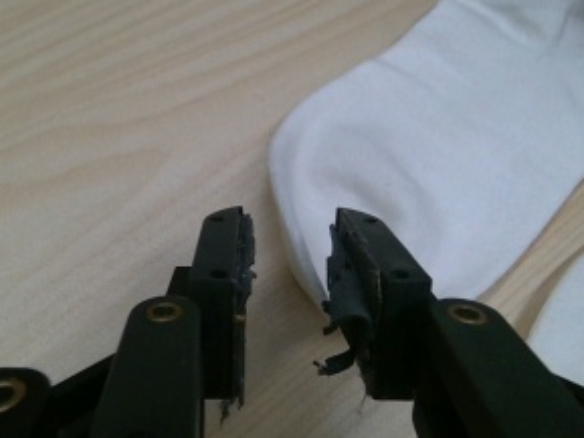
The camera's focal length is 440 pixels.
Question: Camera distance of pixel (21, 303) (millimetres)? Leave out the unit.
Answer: 111

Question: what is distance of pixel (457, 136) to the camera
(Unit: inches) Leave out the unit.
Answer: 6.0

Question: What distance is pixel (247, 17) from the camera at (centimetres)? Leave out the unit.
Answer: 17.2

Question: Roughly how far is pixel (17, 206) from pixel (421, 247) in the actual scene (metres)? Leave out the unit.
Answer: 0.117

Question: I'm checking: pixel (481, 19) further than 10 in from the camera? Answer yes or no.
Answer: no

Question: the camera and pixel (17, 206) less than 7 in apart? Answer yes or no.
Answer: yes

